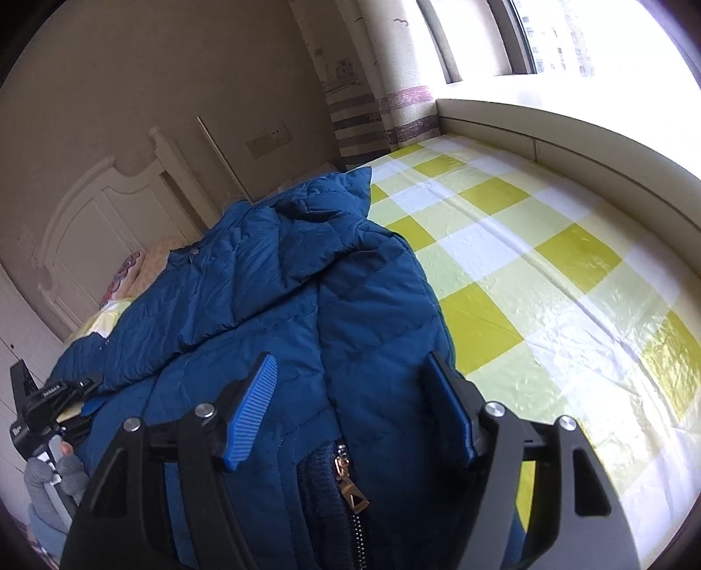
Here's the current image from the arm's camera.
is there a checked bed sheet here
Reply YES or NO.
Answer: YES
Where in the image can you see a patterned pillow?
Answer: (127,272)
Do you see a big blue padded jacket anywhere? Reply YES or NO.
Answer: YES
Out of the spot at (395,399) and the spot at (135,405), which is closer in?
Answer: The spot at (395,399)
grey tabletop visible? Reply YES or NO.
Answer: NO
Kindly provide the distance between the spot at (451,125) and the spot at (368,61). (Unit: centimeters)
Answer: 17.5 centimetres
